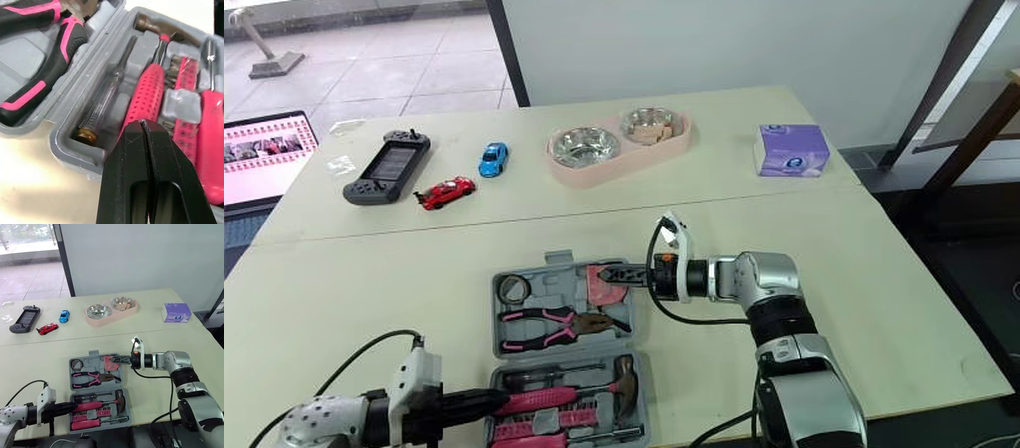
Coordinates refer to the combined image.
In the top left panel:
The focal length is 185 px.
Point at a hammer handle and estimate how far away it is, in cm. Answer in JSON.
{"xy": [147, 100], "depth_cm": 13.5}
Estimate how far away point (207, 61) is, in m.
0.19
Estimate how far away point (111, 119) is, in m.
0.13
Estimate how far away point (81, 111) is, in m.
0.12
